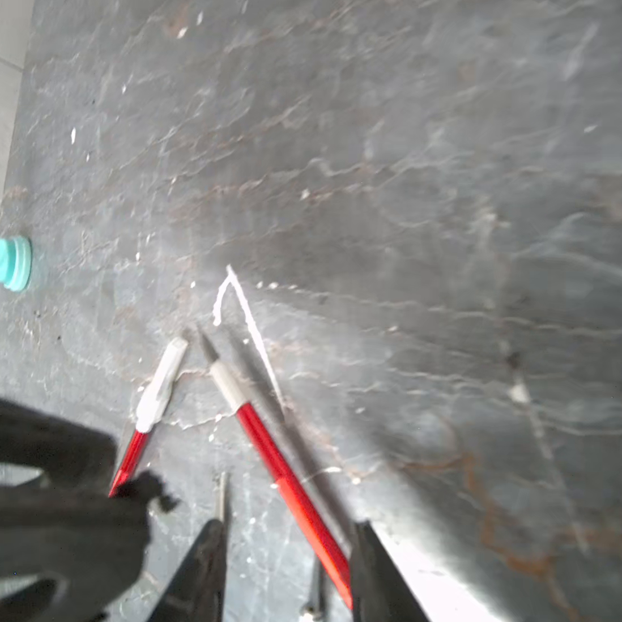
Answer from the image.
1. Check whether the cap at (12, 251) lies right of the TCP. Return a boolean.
False
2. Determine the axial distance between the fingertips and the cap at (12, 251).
23.5 centimeters along the approach axis.
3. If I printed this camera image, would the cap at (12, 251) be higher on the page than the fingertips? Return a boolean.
True.
